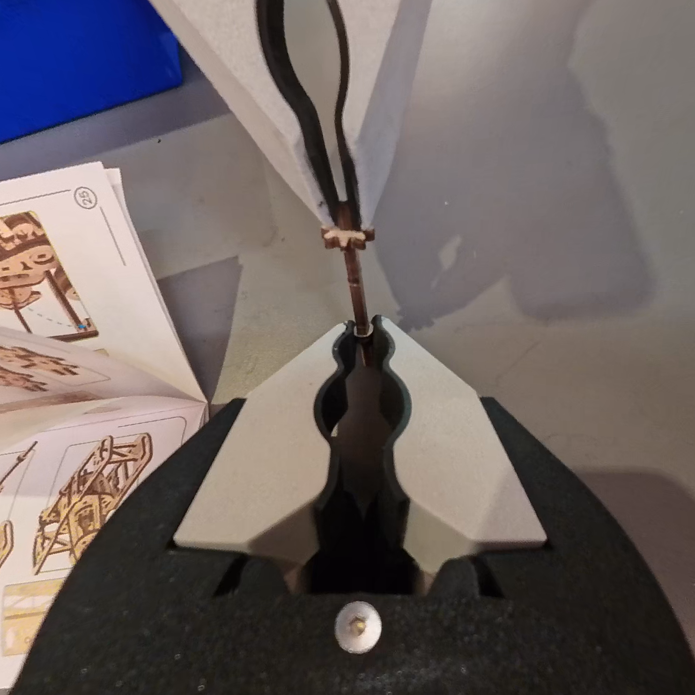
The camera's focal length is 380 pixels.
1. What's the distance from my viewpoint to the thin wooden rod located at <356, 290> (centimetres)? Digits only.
11.7
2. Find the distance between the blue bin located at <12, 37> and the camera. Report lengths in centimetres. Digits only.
17.4
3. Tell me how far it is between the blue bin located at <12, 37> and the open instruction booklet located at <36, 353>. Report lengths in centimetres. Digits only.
16.9
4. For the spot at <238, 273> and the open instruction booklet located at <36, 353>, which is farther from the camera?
spot at <238, 273>
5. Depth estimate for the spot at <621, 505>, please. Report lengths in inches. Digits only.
4.7
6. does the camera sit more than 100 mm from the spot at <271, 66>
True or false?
false
